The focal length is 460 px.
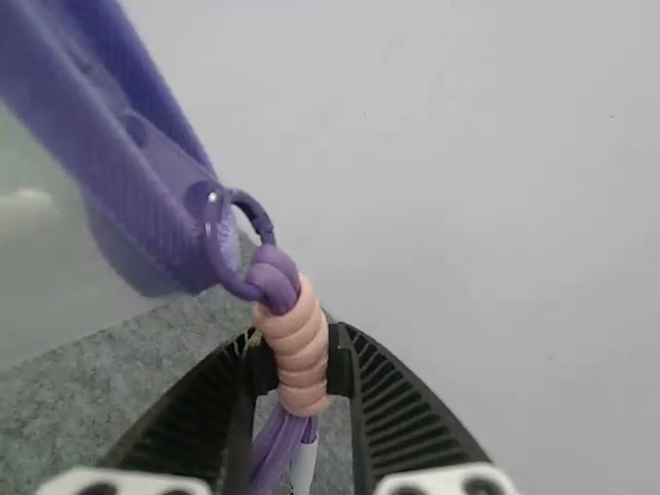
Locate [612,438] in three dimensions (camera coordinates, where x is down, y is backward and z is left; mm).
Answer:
(177, -432, -252)

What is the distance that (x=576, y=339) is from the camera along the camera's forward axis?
41.3cm

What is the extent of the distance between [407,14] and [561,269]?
0.827ft

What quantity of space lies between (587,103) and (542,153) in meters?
0.046

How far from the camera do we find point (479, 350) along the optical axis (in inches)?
18.06

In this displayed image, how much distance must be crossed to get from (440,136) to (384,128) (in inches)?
2.14

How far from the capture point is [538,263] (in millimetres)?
405

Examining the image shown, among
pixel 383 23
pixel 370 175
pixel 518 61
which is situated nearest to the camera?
pixel 518 61

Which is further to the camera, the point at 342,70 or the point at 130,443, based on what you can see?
the point at 342,70

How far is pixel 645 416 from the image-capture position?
0.412 meters

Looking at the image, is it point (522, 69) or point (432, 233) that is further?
point (432, 233)

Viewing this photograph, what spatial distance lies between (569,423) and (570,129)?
0.274 meters

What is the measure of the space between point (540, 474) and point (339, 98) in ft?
1.401

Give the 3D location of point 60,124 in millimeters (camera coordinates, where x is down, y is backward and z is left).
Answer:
(-18, -70, 42)

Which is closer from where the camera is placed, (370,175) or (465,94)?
(465,94)

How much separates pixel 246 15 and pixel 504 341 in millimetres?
403

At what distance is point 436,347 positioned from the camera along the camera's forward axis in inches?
18.90

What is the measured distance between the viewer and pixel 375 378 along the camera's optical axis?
102 millimetres

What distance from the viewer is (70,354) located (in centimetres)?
31.1

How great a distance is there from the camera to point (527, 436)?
1.533 ft

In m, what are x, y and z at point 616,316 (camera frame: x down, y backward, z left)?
(0.057, -0.392, -0.231)

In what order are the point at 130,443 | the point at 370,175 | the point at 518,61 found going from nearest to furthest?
the point at 130,443 < the point at 518,61 < the point at 370,175

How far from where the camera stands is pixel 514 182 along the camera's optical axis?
392mm
